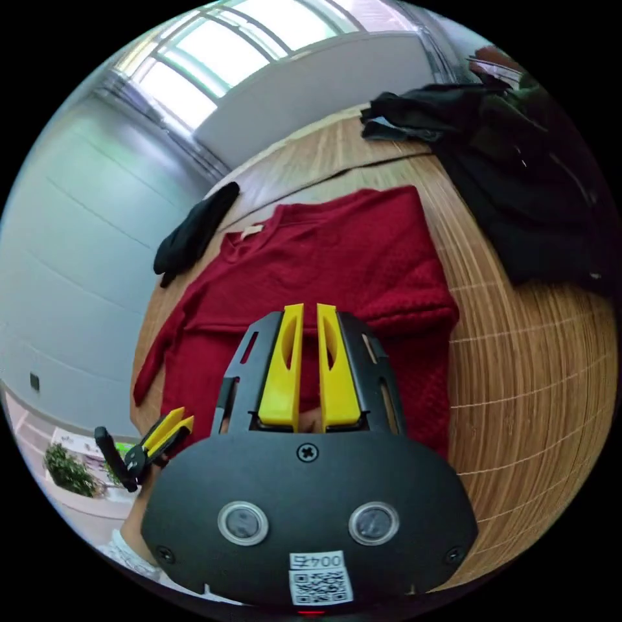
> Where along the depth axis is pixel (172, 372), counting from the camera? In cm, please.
About 39.2 cm.
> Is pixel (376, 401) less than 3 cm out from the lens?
No
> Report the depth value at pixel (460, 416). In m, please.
Looks like 0.128 m.
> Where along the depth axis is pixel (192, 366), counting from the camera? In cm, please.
I'd estimate 34.1 cm.
